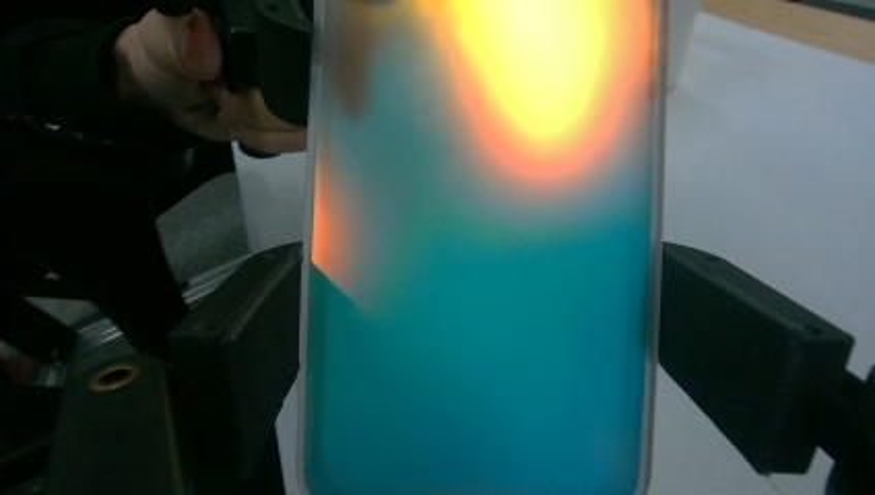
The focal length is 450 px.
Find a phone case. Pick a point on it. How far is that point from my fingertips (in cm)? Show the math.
Where the fingertips would meet: at (472, 273), depth: about 11.2 cm
Phone case: at (483, 242), depth: about 8.3 cm
Forward = object depth - fingertip depth = 8.3 - 11.2 = -2.9 cm
Right of the fingertips: about 0.0 cm
Down from the fingertips: about -0.7 cm
Total distance = sqrt(forward^2 + right^2 + down^2) = sqrt((-2.9)^2 + 0.0^2 + (-0.7)^2) = 3.0 cm
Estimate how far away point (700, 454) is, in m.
0.199
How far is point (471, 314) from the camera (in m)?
0.082
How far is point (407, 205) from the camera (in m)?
0.084
